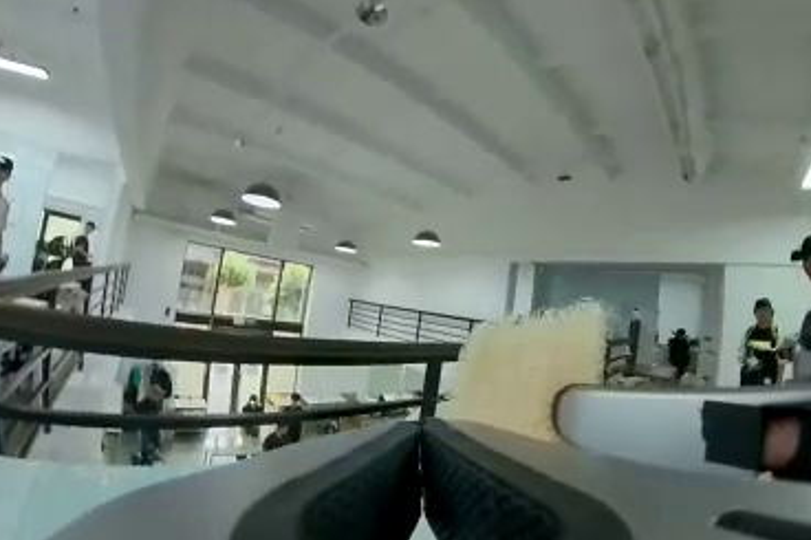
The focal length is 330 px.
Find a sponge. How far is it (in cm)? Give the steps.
Pixel: (530, 369)
Edge pixels: (462, 346), (602, 378)
Span in the image = sqrt((602 - 462)^2 + (378 - 346)^2) = 144 px
Real span ≈ 6.2 cm
Distance from the camera = focal length * real span / span in the image = 330 * 6.2 / 144 = 14.2 cm
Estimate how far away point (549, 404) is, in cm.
12.5
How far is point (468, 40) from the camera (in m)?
2.760
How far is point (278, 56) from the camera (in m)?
3.082
